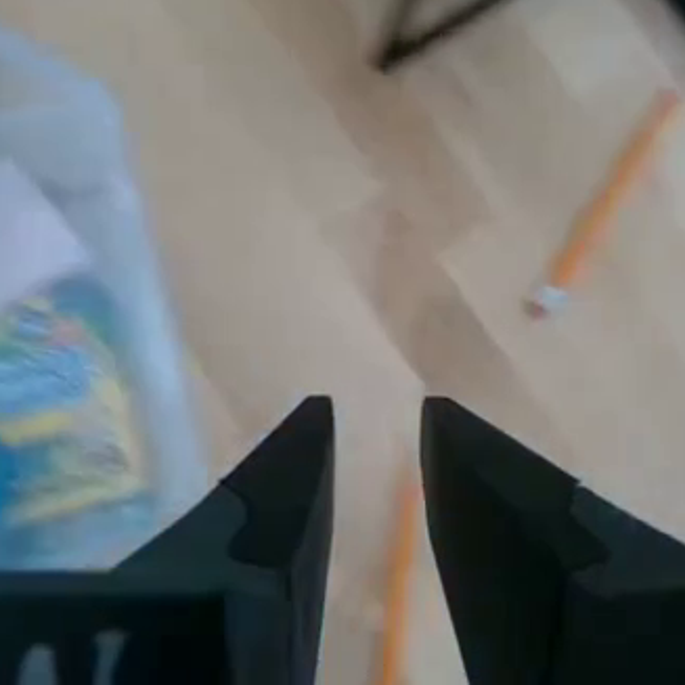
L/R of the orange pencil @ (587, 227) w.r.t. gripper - right
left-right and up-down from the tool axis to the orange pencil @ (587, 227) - right by 147 millimeters; down by 39 millimeters
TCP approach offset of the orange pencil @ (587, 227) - 297 millimeters
